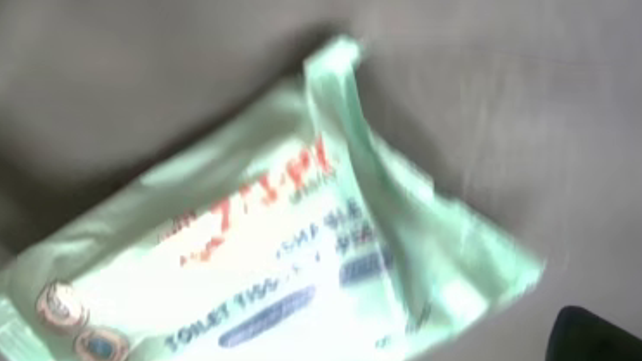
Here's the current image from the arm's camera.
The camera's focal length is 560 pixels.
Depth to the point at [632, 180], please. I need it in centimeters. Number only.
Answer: 15.6
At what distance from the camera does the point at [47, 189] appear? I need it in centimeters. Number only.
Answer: 15.3
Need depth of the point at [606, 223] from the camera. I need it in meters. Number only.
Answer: 0.159
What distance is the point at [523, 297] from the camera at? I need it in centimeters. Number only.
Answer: 16.5
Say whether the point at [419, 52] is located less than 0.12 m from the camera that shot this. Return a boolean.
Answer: False
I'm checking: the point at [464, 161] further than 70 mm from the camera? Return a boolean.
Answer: True
